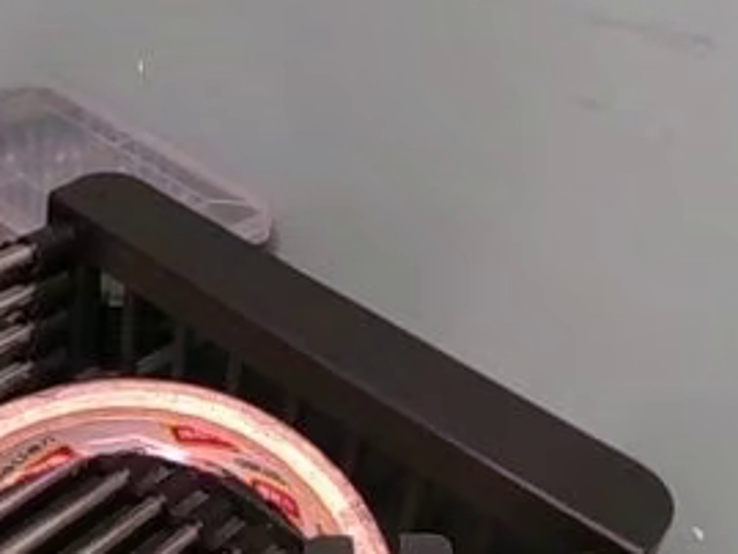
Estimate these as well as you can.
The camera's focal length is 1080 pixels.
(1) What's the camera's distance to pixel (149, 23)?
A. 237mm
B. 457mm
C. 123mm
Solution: B
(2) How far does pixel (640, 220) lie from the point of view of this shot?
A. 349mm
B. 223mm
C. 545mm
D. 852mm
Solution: A
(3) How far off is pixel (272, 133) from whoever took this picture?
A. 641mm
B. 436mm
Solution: B
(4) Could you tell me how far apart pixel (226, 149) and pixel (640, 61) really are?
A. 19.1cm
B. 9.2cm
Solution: A
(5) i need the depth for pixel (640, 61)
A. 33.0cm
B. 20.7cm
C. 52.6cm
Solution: A
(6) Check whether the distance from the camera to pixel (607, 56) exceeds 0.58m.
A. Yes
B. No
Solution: B
